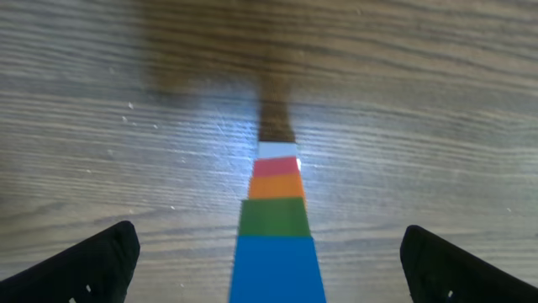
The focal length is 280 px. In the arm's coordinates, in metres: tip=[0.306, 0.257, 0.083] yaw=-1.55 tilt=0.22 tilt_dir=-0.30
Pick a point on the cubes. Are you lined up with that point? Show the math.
Cubes: at (276, 227)
Spot straight below the gripper: (270, 235)
Error right in the picture ≈ 0.002 m
Error up in the picture ≈ 0.001 m
Picture right, in the arm's axes = (cos(yaw), sin(yaw)) = (cos(-1.55), sin(-1.55)) = (0.021, -1.000)
Picture up, in the arm's axes = (-sin(yaw), cos(yaw)) = (1.000, 0.021)
Move = error right × picture right + error up × picture up = 0.002 × (0.021, -1.000) + 0.001 × (1.000, 0.021) = (0.001, -0.002) m
Goal = tip + move = (0.306, 0.257) + (0.001, -0.002) = (0.307, 0.255) m
Length of the move = √(0.001² + (-0.002)²) = 0.002 m
Lined up (within 0.02 m)? 0.002 < 0.02, so yes
